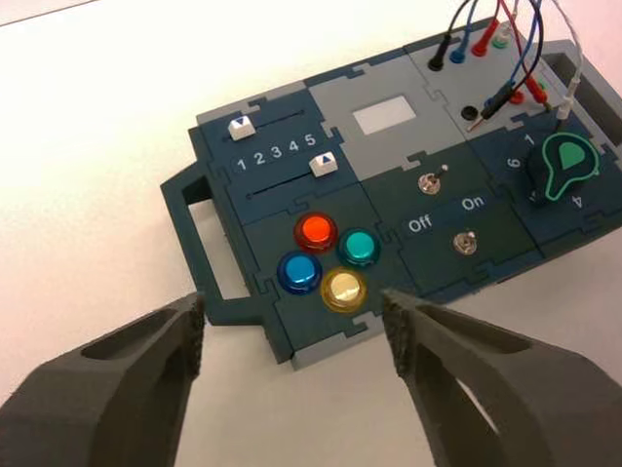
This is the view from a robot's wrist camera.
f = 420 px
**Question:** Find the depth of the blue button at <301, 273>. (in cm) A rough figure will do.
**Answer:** 30 cm

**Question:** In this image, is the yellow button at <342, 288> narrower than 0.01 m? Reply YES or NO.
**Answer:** NO

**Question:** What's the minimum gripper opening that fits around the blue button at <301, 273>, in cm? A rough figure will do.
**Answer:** 3 cm

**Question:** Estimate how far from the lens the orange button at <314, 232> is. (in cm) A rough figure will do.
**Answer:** 31 cm

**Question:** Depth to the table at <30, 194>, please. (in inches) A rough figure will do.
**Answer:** 17 in

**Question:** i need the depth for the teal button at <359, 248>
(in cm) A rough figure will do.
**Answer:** 30 cm

